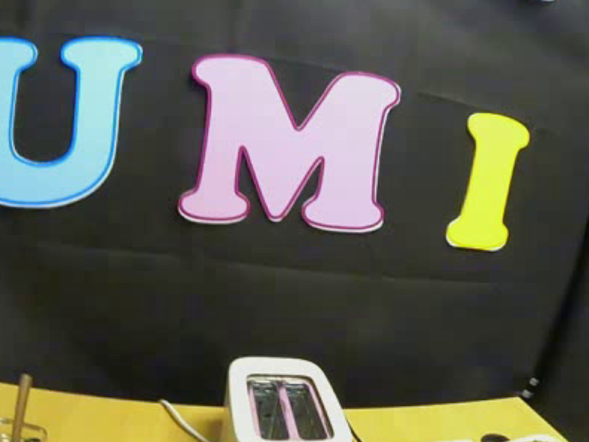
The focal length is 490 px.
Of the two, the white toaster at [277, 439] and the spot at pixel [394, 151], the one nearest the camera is the white toaster at [277, 439].
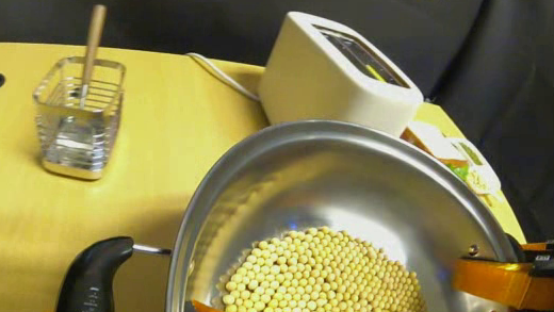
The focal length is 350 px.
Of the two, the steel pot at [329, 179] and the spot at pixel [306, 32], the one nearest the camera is the steel pot at [329, 179].
